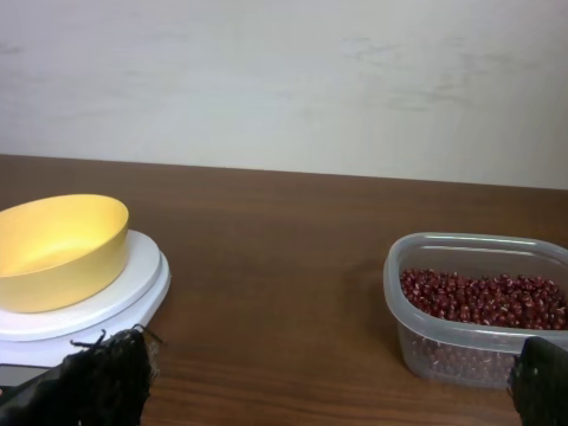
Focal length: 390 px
Operator: Along the approach direction, how far must the gripper still advance to reach the scale seen at (x=14, y=343) (m)? Number only.
Robot: 0.139
Operator: In the left-right direction, how far is the yellow scoop from the fingers (m)? Number only. Positive means right.
Robot: -0.262
Operator: Please report the distance between the fingertips and the bowl seen at (x=456, y=353). (in m) Number only.
Robot: 0.191
Operator: Where along the depth axis is the yellow scoop, counting from the camera (m)? Number only.
Robot: 0.340
Operator: Horizontal alignment with the scale seen at (x=14, y=343) requires moving which way, left or right?
Robot: left
